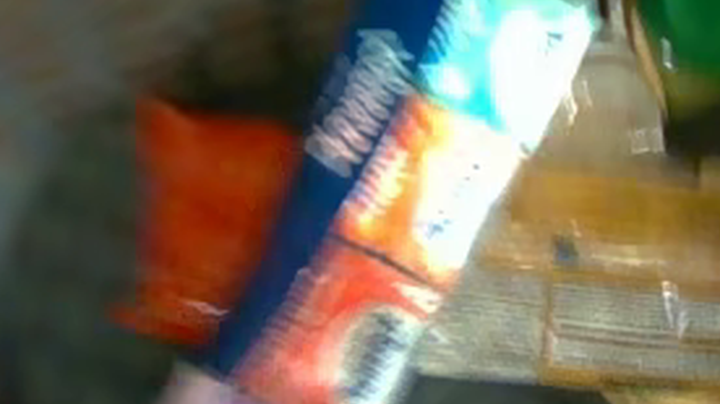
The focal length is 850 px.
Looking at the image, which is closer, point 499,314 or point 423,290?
point 423,290

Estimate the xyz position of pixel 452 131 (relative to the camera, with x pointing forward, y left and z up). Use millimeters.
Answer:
(287, -32, 24)

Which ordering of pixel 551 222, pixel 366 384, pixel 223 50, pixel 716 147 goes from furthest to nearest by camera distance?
1. pixel 716 147
2. pixel 223 50
3. pixel 551 222
4. pixel 366 384

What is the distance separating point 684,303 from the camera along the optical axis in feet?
1.05

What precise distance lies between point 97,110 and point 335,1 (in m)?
0.11

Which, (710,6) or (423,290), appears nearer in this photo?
(423,290)

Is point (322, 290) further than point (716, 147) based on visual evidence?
No

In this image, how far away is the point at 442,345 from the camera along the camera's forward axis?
335mm

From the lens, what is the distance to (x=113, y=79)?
359 mm

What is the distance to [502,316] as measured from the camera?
33.1 cm

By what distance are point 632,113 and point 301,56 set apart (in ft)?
0.50

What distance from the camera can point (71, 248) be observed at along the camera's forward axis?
1.252ft

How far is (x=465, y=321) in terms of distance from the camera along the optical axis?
33.2cm

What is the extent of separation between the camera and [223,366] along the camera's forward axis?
29.0 cm

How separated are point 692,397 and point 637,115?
0.12 meters

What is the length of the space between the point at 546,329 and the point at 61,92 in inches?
8.43

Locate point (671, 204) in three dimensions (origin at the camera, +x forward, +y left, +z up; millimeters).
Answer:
(328, -124, -2)

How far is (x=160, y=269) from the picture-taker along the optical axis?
0.37 metres

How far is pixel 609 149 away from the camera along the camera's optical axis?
0.36 meters

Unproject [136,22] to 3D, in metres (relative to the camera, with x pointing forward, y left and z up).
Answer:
(0.321, 0.082, 0.067)

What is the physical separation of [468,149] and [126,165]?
0.17 metres

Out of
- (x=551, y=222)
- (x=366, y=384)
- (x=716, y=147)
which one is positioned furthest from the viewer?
(x=716, y=147)

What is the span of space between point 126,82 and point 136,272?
8.1cm
